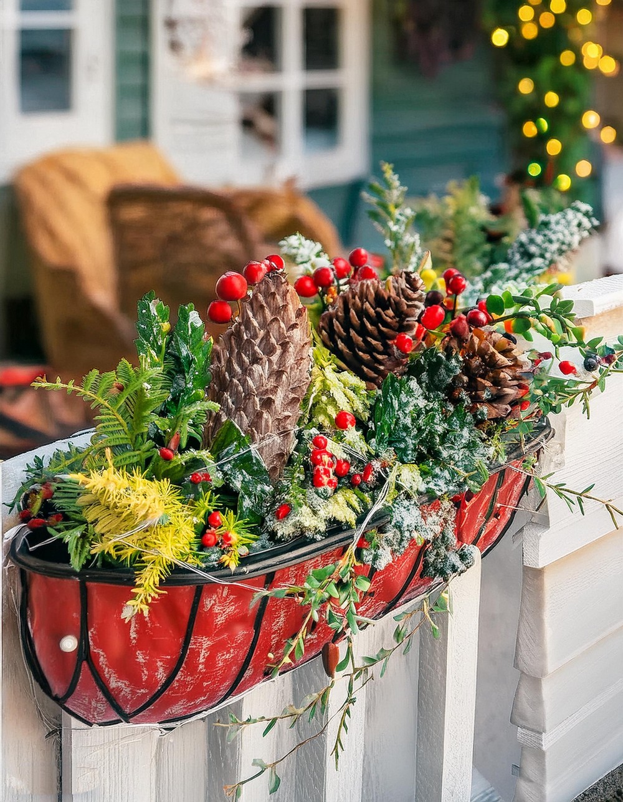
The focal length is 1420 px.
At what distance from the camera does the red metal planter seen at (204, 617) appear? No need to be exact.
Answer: approx. 144 cm
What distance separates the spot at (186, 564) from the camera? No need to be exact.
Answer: approx. 139 cm
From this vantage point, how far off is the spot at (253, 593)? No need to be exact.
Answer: approx. 146 cm
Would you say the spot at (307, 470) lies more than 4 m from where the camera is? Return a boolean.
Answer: false
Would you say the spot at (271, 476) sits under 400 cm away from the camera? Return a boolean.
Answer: true
